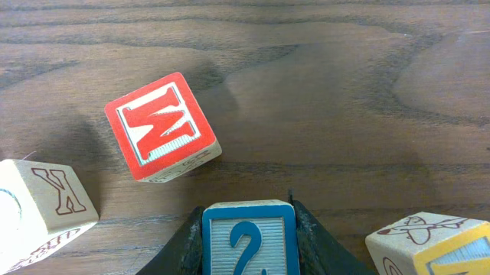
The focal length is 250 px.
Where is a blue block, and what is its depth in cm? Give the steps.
Pixel: (249, 228)
Edge pixels: (203, 238), (296, 237)
Size in the image = √((296 − 203)² + (238 − 237)²) = 93 px
True size ≈ 2.9 cm
Depth = focal length × true size / size in the image = 250 × 2.9 / 93 = 7.8 cm
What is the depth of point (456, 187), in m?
0.11
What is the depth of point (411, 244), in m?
0.08
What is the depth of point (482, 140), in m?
0.12
